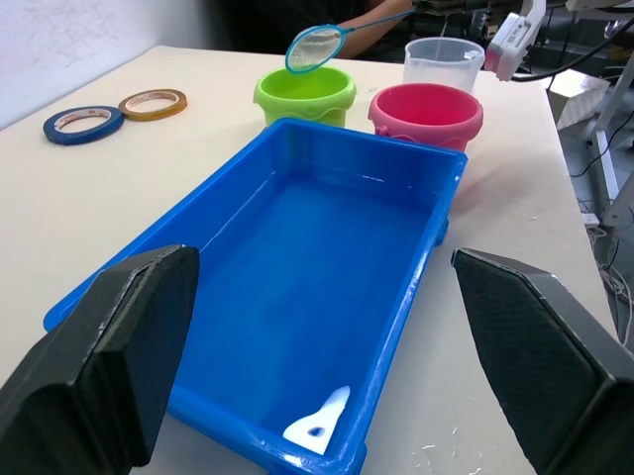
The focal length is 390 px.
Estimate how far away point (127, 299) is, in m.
0.065
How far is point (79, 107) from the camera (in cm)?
57.0
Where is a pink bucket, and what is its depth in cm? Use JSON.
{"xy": [434, 114], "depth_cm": 39.6}
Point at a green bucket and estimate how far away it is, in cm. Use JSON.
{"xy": [327, 103], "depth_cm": 38.2}
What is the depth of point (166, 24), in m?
0.851
